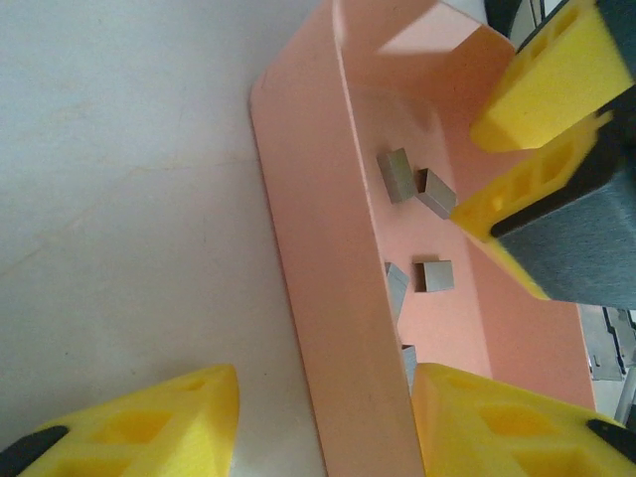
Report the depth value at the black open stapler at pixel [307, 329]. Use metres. I can't tell, because I don't see any black open stapler.
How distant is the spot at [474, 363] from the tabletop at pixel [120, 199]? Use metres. 0.169m
